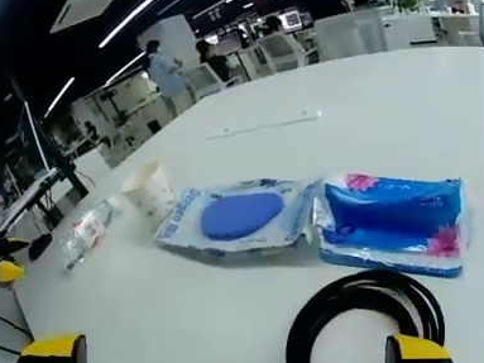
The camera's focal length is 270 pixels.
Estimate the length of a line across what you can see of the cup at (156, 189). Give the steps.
Actual span: about 5.8 cm
Opposite edges: (137, 208), (167, 179)
Apparent span = sqrt((167 - 137)^2 + (208 - 179)^2) = 42 px
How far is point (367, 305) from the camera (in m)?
0.169
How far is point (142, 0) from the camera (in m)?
3.229
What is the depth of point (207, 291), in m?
0.254
